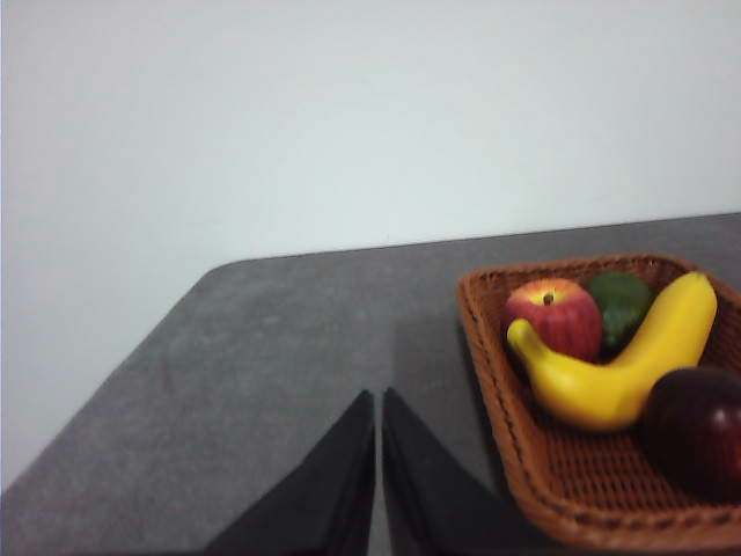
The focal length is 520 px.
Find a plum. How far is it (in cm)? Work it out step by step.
Position in the image: (698, 431)
Edge pixels: (689, 368), (689, 492)
Size in the image = 492 - 368 = 124 px
Real size: about 6.4 cm
Depth = focal length * real size / size in the image = 520 * 6.4 / 124 = 26.8 cm
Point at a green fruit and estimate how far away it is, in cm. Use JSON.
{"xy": [621, 302], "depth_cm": 38.9}
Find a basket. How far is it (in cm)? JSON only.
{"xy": [544, 491], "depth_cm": 22.7}
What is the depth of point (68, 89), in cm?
65.4
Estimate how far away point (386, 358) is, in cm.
46.3
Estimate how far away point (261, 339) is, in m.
0.52
